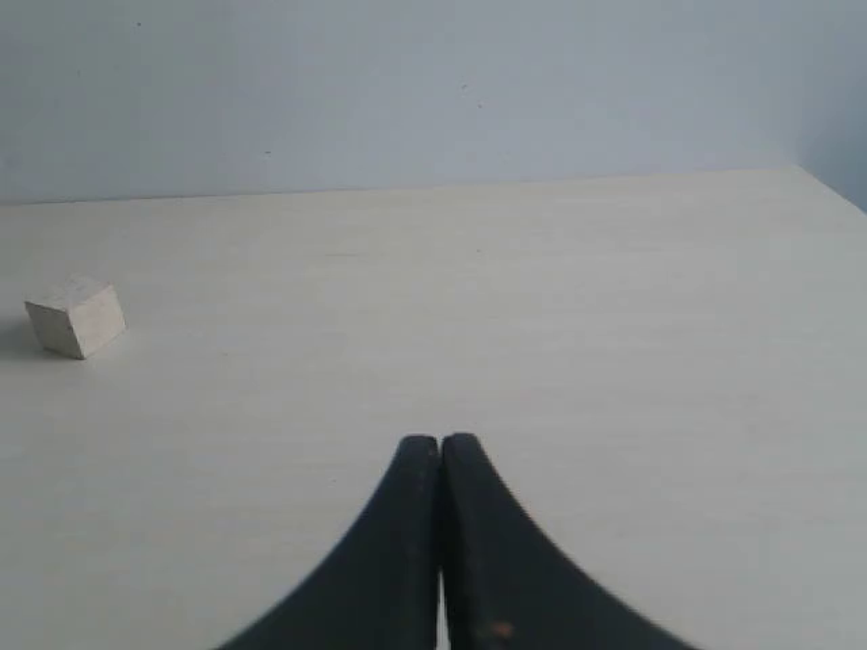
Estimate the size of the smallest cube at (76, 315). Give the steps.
True size ≈ 5.1 cm
Edge pixels: (64, 283), (91, 354)
Apparent size = √((91 − 64)² + (354 − 283)²) = 76 px
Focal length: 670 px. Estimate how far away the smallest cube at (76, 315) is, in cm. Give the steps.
Depth = focal length × true size ÷ apparent size = 670 × 5.1 ÷ 76 = 45.0 cm
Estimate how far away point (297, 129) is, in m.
0.646
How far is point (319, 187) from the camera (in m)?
0.681
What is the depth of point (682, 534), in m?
0.324
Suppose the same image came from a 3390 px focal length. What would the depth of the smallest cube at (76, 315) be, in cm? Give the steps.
Depth = focal length × true size ÷ apparent size = 3390 × 5.1 ÷ 76 = 227.5 cm
